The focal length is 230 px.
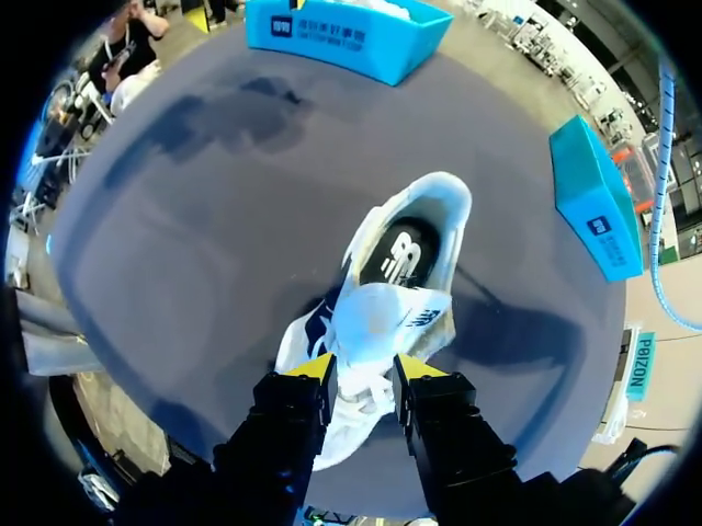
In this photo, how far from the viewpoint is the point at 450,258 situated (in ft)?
0.57

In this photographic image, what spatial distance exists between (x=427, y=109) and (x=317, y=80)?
19.6cm

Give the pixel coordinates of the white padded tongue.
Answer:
(384, 313)

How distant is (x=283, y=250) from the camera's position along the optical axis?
0.23 meters

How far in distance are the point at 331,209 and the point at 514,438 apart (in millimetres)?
464

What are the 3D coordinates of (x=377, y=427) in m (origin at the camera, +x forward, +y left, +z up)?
(0.219, -0.013, -0.181)

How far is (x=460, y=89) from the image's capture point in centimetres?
36.4

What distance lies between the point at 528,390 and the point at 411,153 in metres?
0.41

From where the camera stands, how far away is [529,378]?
27.5 cm

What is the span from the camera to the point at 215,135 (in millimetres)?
237

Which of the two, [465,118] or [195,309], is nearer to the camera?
[195,309]

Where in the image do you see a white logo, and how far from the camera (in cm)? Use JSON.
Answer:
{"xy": [402, 253], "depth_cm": 21.6}

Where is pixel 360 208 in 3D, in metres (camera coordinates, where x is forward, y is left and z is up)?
(0.260, 0.007, 0.070)

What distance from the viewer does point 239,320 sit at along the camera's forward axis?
0.691 ft

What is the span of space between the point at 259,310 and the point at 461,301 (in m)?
0.23

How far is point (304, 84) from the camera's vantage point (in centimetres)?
28.1

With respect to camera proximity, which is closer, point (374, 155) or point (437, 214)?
point (437, 214)

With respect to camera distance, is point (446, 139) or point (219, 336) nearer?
point (219, 336)

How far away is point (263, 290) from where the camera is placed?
222mm
